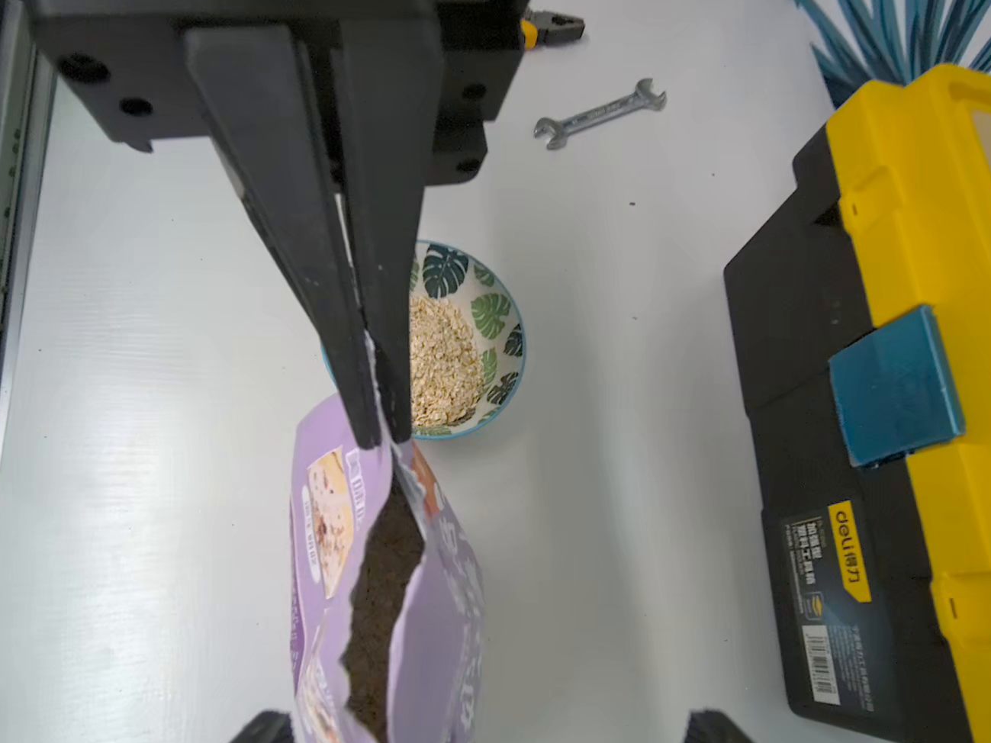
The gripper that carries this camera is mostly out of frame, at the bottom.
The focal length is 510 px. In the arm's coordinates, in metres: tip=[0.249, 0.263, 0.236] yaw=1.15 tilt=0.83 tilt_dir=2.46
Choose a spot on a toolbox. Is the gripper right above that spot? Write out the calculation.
Toolbox: at (986, 370)
Spot straight below the gripper: (466, 720)
Offset right in the image: about 0.249 m
Offset up in the image: about 0.127 m
Image right, in the arm's axes = (cos(yaw), sin(yaw)) = (cos(1.15), sin(1.15)) = (0.408, 0.913)
Image up, in the arm's axes = (-sin(yaw), cos(yaw)) = (-0.913, 0.408)
Move = offset right * image right + offset up * image up = 0.249 * (0.408, 0.913) + 0.127 * (-0.913, 0.408) = (-0.014, 0.279) m
Target = tip + move = (0.249, 0.263) + (-0.014, 0.279) = (0.235, 0.542) m
Length of the move = sqrt((-0.014)^2 + 0.279^2) = 0.279 m
Lined up (within 0.02 m)? 0.279 >= 0.02, so no
